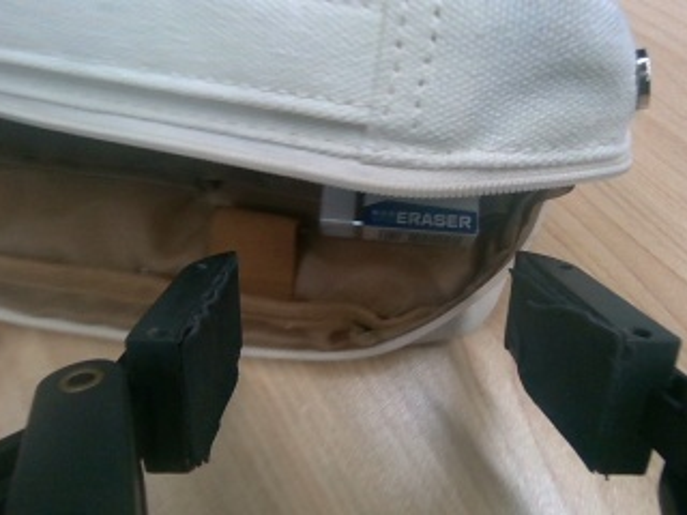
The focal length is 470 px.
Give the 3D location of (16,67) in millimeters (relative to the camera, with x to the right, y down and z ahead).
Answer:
(-62, -36, 87)

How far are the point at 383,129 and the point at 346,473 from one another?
8.7 cm

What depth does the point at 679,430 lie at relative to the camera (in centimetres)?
6.5

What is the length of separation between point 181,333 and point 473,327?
92mm

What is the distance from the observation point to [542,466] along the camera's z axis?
11.9cm

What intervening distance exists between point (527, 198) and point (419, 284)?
39 mm

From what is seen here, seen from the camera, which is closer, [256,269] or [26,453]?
[26,453]

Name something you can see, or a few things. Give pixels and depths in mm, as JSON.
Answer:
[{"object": "small brown block", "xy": [252, 249], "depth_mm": 130}, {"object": "blue label", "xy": [417, 219], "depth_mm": 129}]

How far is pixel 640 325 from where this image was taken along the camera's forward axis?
70 millimetres

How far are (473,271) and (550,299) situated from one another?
50mm

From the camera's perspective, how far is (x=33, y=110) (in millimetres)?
90

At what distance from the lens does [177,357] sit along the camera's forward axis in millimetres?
65

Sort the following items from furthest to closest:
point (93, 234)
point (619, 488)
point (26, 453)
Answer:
point (93, 234) > point (619, 488) > point (26, 453)

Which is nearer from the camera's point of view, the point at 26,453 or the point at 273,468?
the point at 26,453

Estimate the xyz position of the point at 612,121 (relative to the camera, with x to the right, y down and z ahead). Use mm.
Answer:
(48, -25, 84)

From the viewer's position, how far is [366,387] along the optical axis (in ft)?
0.422

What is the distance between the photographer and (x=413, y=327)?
0.412ft

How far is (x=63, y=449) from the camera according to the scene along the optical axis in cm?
5.1
